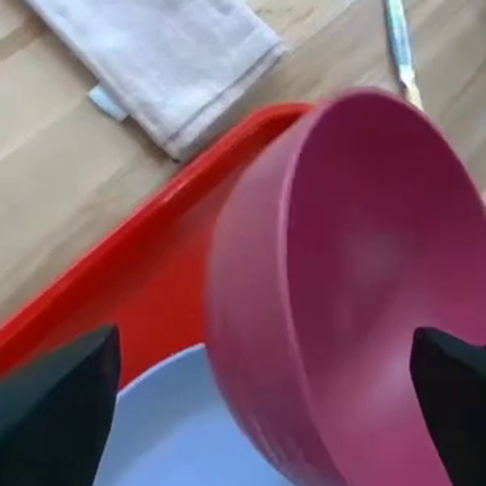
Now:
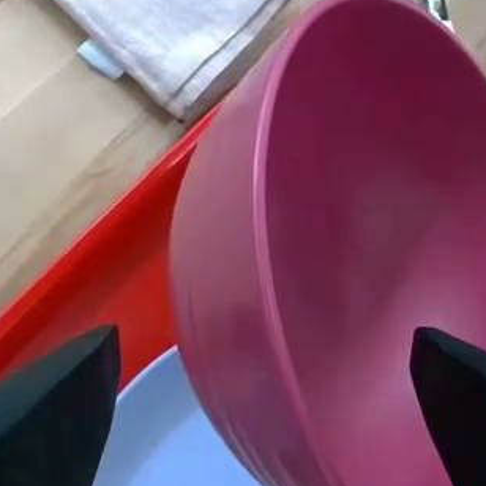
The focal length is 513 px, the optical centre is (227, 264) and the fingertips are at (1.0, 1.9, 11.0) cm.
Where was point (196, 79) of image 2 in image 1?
[192, 125]
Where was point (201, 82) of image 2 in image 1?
[195, 128]
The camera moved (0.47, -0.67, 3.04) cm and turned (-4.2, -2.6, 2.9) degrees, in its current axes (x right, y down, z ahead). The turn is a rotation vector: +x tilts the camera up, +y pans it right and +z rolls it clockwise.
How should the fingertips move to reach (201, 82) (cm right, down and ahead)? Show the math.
Match in image 1: (195, 128)
Lens distortion: small
With the camera's turn undone = (195, 128) rotated by (4.2, 2.6, -2.9) degrees = (210, 88)
Parallax in x = 210 − 201 = 9 px, too small to triangulate
Depth ≈ 29.2 cm
Right of the camera = (x − centre x) × depth / focal length = (201 − 227) × 29.2 / 513 = -1.5 cm
Down from the camera = (y − centre y) × depth / focal length = (82 − 264) × 29.2 / 513 = -10.4 cm
Offset = (right, down, depth) − fingertips = (-1.5, -10.4, 29.2) − (1.0, 1.9, 11.0) = (-2.5, -12.3, 18.2) cm
Would closing now pinch that exact spot? no
